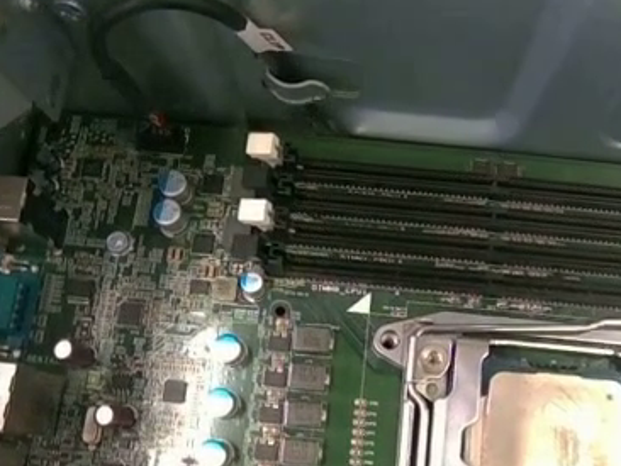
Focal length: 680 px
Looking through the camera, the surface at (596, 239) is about 194 mm away.
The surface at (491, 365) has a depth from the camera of 183 mm.
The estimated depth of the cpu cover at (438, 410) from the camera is 178 mm.
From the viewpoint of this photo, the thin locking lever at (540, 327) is 185 mm away.
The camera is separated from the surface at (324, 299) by 196 mm.
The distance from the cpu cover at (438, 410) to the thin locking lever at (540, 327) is 38 mm.
